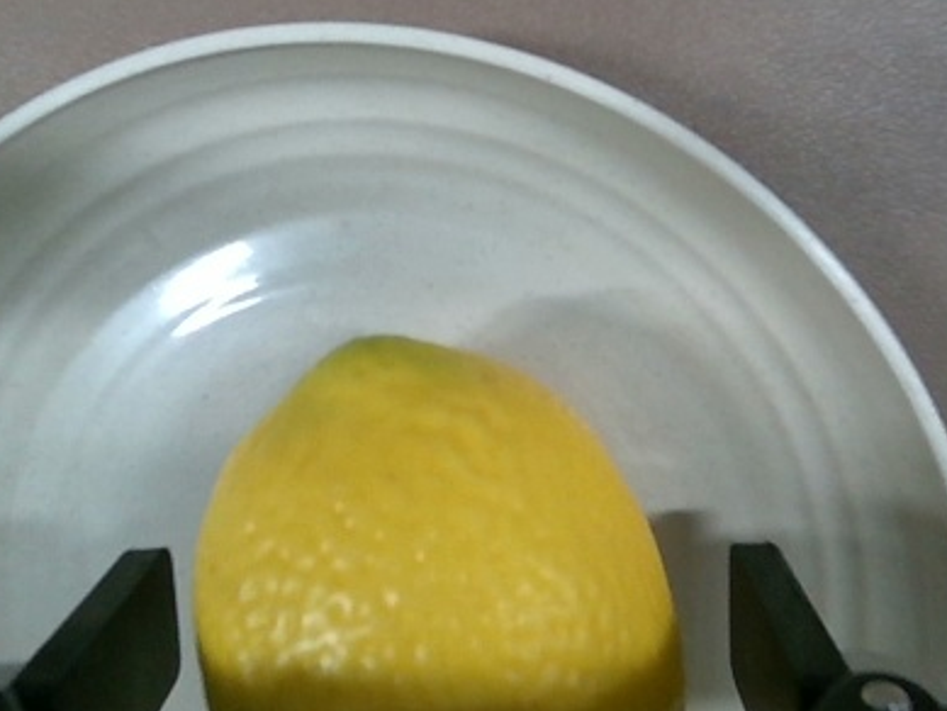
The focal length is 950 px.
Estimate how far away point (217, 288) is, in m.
0.156
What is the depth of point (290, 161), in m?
0.148
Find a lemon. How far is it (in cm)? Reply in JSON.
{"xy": [432, 602], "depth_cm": 10.3}
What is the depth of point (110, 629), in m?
0.126
